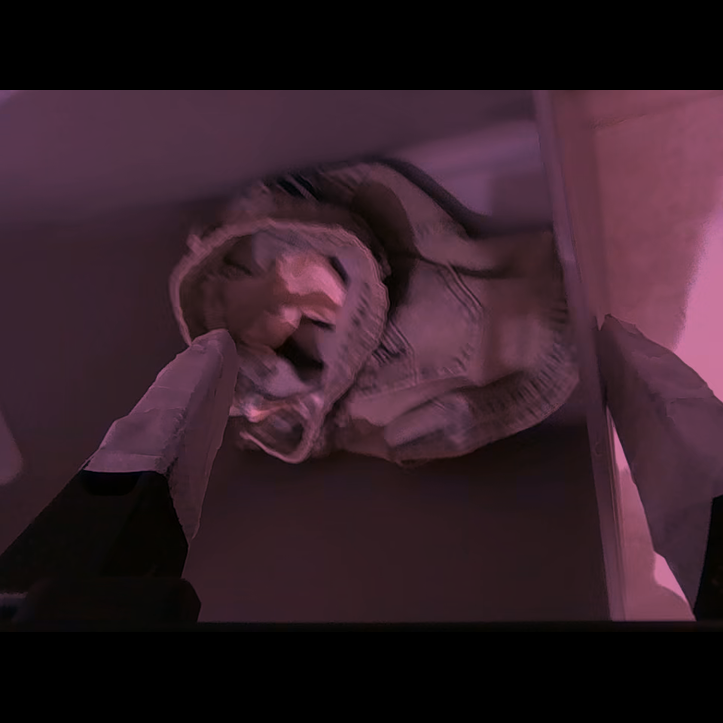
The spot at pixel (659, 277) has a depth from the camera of 33 cm.
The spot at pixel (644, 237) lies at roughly 33 cm from the camera.
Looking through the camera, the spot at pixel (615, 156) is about 32 cm away.
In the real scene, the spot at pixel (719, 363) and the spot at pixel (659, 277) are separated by 8 cm, point to point.
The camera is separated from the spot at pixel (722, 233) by 30 cm.
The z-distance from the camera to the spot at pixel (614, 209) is 33 cm.
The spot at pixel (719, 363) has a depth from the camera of 34 cm.
